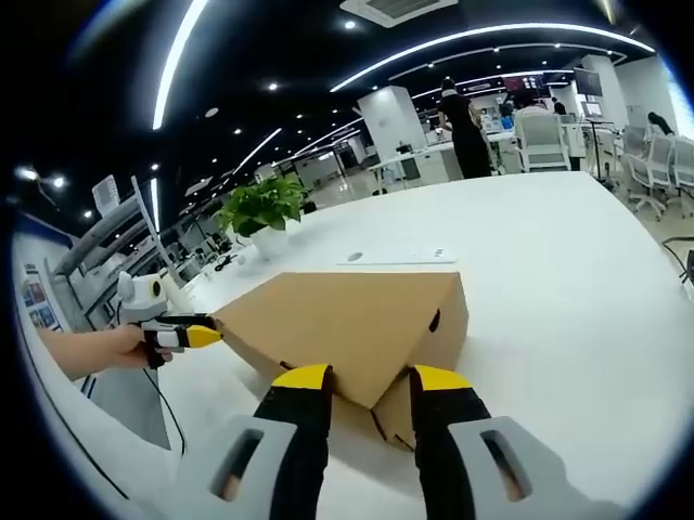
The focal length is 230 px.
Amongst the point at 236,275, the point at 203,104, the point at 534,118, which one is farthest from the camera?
the point at 203,104

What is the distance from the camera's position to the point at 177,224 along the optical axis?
4286 millimetres

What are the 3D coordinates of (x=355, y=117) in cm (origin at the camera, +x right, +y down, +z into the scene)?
(-27.9, -398.9, 522.3)

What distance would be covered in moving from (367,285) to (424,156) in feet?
10.074

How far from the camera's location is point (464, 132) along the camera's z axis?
80.73 inches

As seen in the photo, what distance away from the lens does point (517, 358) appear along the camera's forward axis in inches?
7.26

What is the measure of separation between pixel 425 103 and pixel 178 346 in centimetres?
691.0

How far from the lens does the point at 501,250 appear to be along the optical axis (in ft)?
1.156

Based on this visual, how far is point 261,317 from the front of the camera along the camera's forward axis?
212mm

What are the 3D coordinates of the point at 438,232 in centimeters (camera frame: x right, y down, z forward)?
(16.9, -7.6, 50.6)

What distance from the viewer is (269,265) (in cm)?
79.1

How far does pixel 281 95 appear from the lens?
10.109 feet

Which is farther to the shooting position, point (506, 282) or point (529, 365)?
point (506, 282)

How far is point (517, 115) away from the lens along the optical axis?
1392 mm

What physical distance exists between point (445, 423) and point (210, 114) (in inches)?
147.41

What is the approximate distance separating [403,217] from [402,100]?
5549mm

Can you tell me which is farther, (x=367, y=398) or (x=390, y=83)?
(x=390, y=83)
